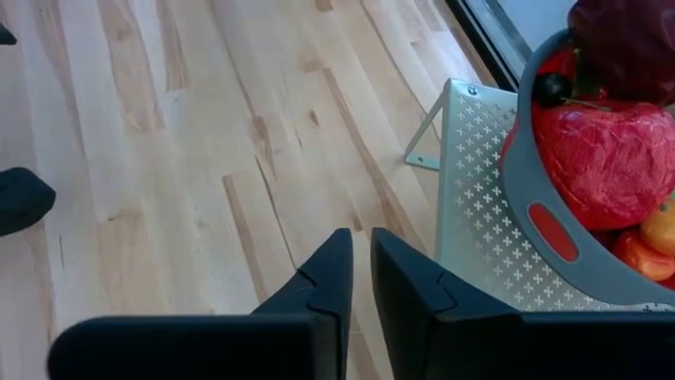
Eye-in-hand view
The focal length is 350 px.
lateral correction for the pale perforated metal stand at column 486, row 252: 10.1 centimetres right
the pale perforated metal stand at column 486, row 252 forward offset from the jaw tips along the gripper's pointing direction: 12.6 centimetres
wrist-cam vertical offset from the gripper axis to the pale perforated metal stand at column 486, row 252: 7.9 centimetres down
